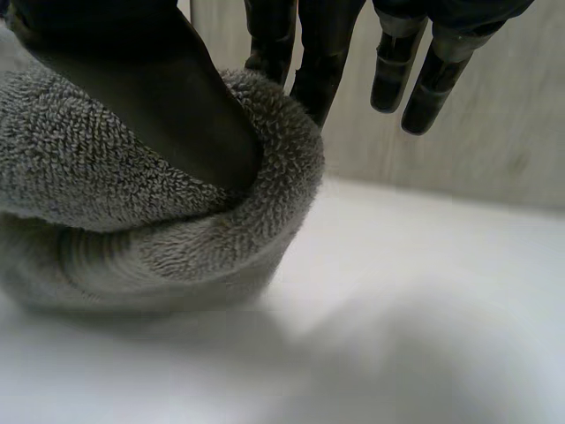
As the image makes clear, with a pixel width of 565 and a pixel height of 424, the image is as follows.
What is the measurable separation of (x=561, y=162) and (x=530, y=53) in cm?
16.8

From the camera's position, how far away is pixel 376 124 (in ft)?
2.202

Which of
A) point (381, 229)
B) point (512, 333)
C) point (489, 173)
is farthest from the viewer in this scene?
point (489, 173)

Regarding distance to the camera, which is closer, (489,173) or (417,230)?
(417,230)

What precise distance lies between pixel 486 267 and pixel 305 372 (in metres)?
0.235

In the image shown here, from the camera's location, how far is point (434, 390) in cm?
19.4

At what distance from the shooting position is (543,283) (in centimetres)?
32.1

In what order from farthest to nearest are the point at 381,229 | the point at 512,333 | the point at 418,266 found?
the point at 381,229 > the point at 418,266 > the point at 512,333

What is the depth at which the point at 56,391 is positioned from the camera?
0.630 ft

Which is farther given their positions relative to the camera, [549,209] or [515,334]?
[549,209]

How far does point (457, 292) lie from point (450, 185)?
14.54 inches

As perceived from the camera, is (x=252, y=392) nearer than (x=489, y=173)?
Yes

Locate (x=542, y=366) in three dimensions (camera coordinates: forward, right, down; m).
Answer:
(0.217, 0.166, 0.099)

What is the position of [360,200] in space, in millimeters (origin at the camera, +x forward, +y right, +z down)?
(582, 136, -15)

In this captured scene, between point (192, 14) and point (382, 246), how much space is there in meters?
0.856

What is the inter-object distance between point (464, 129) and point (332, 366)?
0.516 metres

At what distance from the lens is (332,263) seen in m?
0.328

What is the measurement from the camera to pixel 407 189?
2.155ft

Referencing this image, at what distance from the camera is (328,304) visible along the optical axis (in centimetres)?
26.9

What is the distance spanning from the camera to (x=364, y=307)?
0.266m

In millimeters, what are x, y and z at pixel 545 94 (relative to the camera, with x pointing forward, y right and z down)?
(506, 390, -169)

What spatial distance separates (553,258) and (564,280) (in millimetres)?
62

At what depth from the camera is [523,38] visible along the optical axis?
0.509 meters
